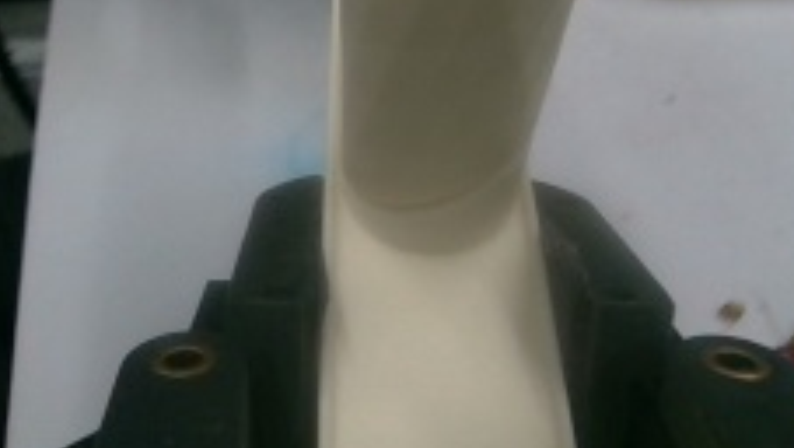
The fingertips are 9cm off the tabletop.
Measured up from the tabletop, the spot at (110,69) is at 0cm.
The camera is 18cm above the tabletop.
